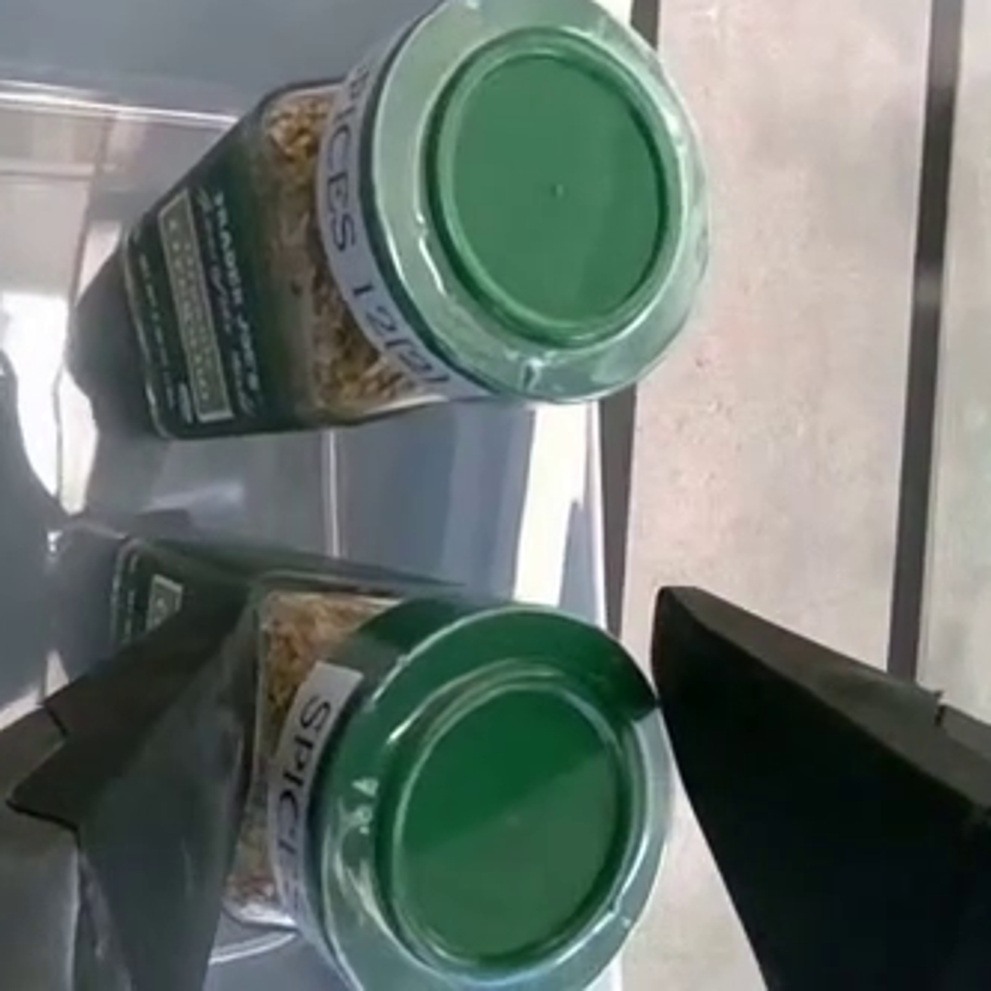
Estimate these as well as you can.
1. For the green jar at (435,784), what's the left/right correction for the gripper? Measure in cm.
0.5 cm to the left.
2. What's the distance to the green jar at (435,784) from the camera position? Measure in cm.
8.9 cm.
